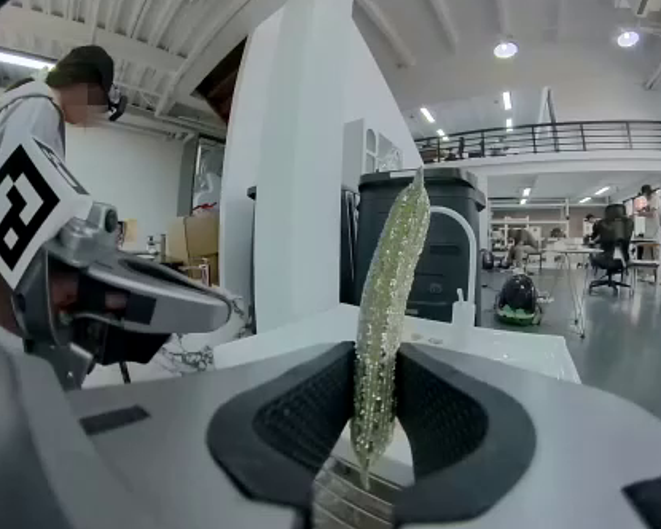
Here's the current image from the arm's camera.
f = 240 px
The distance of the surface at (271, 192) from the surface at (488, 145) is about 21.7 ft.
The distance of the cucumber @ (387, 293) from the surface at (223, 99) is about 10.9 ft.
The distance of the surface at (454, 247) from the surface at (569, 147) is about 21.5 ft.
The distance of the surface at (319, 47) from the surface at (201, 254) is about 4.6 ft.
The distance between the lens and the cucumber @ (387, 293) is 0.3 ft.
Looking through the camera, the surface at (319, 47) is about 2.3 ft away.
